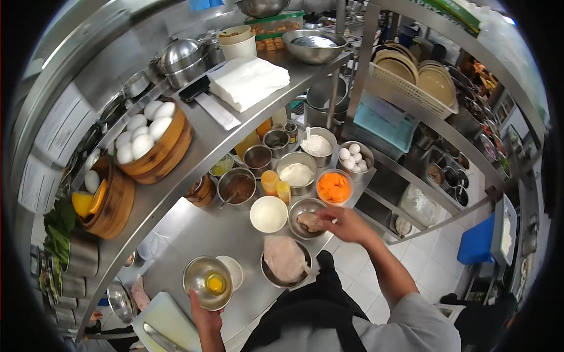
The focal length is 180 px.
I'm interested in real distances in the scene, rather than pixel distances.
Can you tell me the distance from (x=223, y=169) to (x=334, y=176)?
0.463m

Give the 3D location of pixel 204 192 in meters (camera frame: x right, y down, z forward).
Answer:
(-0.312, 0.086, 0.694)

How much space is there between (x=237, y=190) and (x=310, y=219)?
0.313 meters

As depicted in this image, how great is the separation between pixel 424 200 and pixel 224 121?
122.3 centimetres

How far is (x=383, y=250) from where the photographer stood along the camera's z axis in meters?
0.346

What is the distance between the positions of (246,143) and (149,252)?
0.696m

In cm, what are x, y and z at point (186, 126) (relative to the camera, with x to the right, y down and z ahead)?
(-17.0, -8.2, 28.7)

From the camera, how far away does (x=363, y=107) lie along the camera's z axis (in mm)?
760

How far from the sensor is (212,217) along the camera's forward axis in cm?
71.7

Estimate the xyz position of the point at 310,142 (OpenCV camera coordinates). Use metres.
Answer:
(0.128, -0.129, 0.770)

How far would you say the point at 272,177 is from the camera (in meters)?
0.614

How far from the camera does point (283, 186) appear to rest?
60.2cm

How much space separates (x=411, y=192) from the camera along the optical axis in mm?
896

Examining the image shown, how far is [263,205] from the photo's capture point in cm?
65.9

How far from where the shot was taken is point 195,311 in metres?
0.308

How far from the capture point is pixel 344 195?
0.659m
